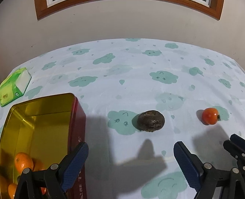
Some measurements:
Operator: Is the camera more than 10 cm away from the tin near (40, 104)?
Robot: yes
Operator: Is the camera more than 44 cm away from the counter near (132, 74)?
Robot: no
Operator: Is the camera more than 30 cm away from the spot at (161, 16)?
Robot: yes
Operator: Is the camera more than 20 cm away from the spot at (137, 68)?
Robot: yes
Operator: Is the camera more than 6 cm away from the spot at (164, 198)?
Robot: yes
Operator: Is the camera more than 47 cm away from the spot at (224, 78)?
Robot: no
